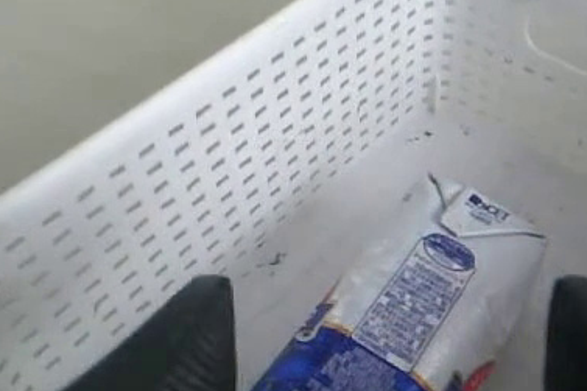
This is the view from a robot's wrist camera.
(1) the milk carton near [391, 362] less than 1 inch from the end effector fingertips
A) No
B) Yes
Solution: A) No
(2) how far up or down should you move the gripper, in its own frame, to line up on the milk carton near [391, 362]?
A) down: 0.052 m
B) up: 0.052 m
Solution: A) down: 0.052 m
